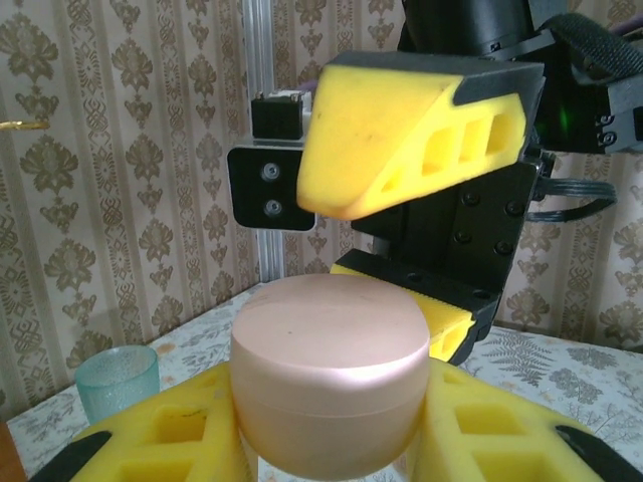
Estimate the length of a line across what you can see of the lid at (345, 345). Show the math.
Actual size ≈ 3.4 cm
Endpoints: (232, 345), (428, 345)
Apparent size = 428 − 232 = 196 px
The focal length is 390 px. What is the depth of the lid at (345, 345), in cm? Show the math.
Depth = focal length × actual size / apparent size = 390 × 3.4 / 196 = 6.8 cm
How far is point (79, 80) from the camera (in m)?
0.518
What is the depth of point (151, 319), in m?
0.654
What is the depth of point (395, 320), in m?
0.074
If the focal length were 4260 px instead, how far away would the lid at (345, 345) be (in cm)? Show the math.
Depth = focal length × actual size / apparent size = 4260 × 3.4 / 196 = 73.9 cm
